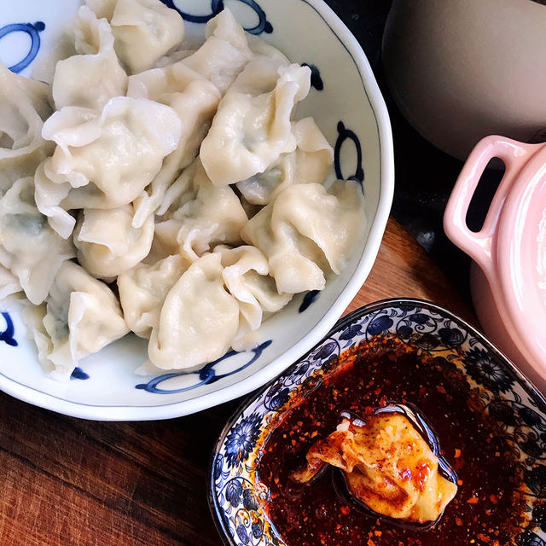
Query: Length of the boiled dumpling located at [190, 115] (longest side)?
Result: 6 centimetres.
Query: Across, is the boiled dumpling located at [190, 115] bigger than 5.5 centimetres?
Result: No.
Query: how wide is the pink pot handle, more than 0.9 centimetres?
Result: Yes.
